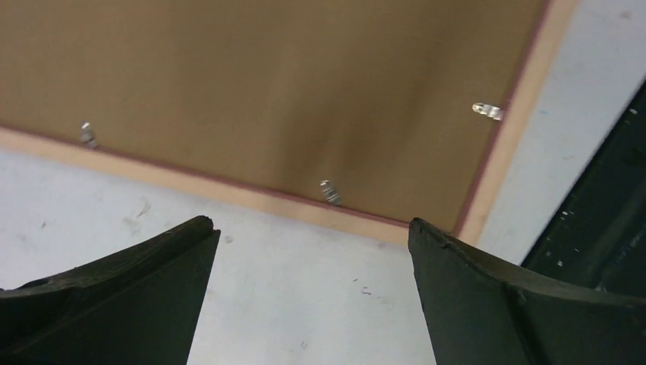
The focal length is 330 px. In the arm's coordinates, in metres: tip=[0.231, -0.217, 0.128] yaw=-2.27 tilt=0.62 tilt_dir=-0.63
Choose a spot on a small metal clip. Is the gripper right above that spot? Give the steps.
Small metal clip: pixel (333, 198)
Where the gripper would land: (322, 169)
Offset right in the image ≈ 0.009 m
Offset up in the image ≈ -0.024 m
Image right, in the arm's axes = (cos(yaw), sin(yaw)) = (cos(-2.27), sin(-2.27)) = (-0.644, -0.765)
Image up, in the arm's axes = (-sin(yaw), cos(yaw)) = (0.765, -0.644)
Move = offset right × image right + offset up × image up = 0.009 × (-0.644, -0.765) + (-0.024) × (0.765, -0.644) = (-0.024, 0.009) m
Goal = tip + move = (0.231, -0.217) + (-0.024, 0.009) = (0.207, -0.208) m
Length of the move = √((-0.024)² + 0.009²) = 0.026 m
Lined up (within 0.02 m)? 0.026 ≥ 0.02, so no
